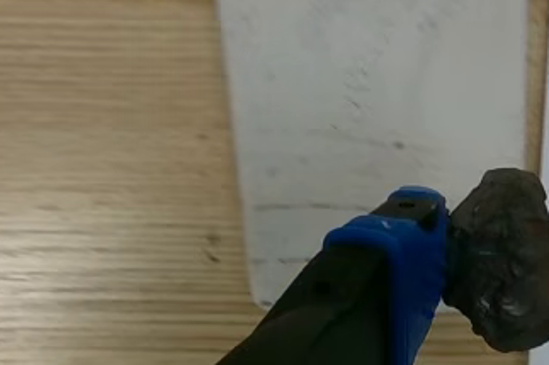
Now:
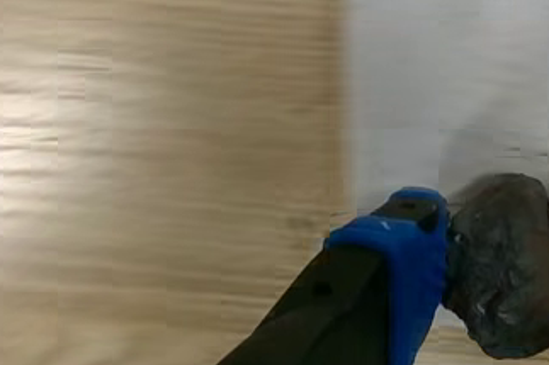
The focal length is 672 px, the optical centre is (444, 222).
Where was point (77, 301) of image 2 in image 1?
[26, 332]
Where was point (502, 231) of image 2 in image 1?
moved
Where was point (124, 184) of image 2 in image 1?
[64, 214]
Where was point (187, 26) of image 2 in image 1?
[108, 73]
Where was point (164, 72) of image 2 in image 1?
[92, 112]
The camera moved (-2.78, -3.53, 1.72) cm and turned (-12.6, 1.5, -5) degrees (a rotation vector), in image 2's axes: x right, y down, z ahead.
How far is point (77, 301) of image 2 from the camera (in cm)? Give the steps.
Same point in image 1: (26, 332)
Lens distortion: small
Corrected for the turn = (26, 332) rotated by (12.6, -1.5, 5) degrees = (2, 146)
Parallax in y = 146 - 301 = -155 px
Pixels from centre = 146 - 222 = -76 px
Depth = (focal length * move down - pixels from centre * move ahead) / parallax = (672 * (-3.53) - (-76) * 1.72) / (-155) = (-2372.16 - (-130.72)) / (-155) = -2241.44 / (-155) = 14.5 cm
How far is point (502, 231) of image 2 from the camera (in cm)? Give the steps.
Same point in image 1: it moved, so can't triangulate
Depth: about 12.8 cm
